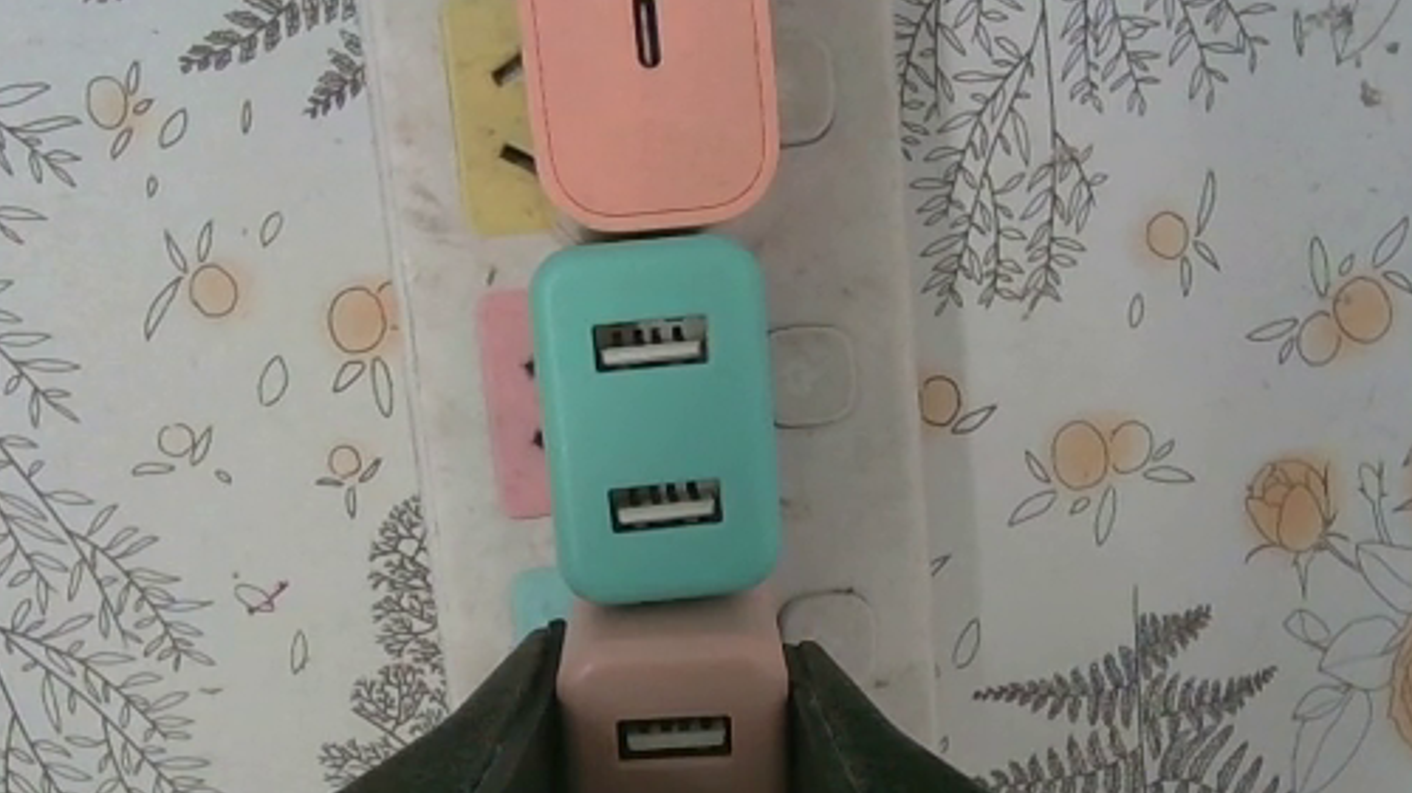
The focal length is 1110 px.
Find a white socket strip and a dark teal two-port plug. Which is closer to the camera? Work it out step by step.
White socket strip: at (828, 238), depth ≈ 16.7 cm
Dark teal two-port plug: at (650, 325), depth ≈ 12.2 cm
Compare the depths: 12.2 < 16.7
Closer to the camera: dark teal two-port plug
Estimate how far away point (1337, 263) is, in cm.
20.8
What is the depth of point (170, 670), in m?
0.197
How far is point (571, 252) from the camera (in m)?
0.120
